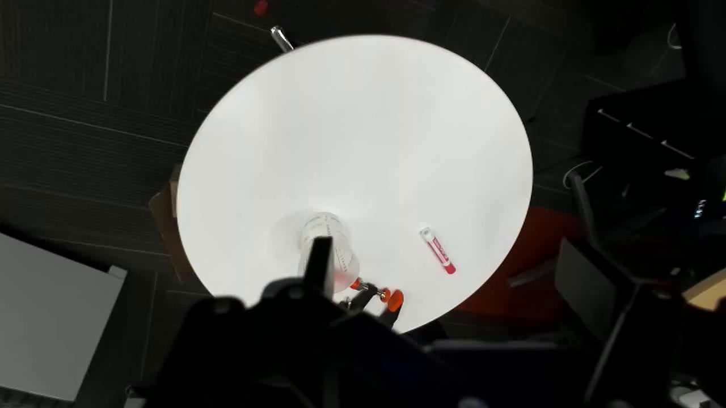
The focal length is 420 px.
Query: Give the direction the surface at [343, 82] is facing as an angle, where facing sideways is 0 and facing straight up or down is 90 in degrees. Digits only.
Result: 90
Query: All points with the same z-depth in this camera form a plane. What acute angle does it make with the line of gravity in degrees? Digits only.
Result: 56
